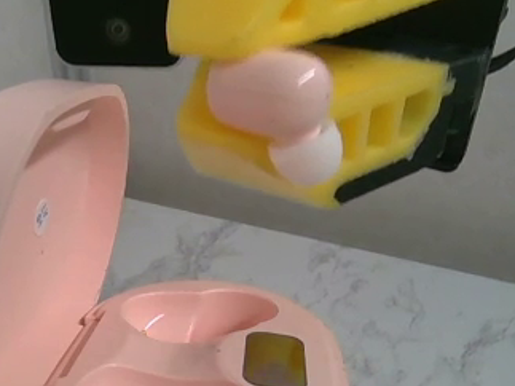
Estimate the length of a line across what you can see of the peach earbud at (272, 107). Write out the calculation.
True size ≈ 2.1 cm
Endpoints: (263, 53), (284, 177)
Apparent size = sqrt((284 - 263)^2 + (177 - 53)^2) = 126 px
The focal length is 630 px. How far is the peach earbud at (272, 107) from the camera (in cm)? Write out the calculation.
Depth = focal length * true size / apparent size = 630 * 2.1 / 126 = 10.5 cm
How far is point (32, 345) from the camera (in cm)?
8.8
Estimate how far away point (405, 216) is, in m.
0.74
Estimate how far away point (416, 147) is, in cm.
14.2
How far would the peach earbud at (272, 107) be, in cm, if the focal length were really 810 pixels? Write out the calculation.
Depth = focal length * true size / apparent size = 810 * 2.1 / 126 = 13.5 cm
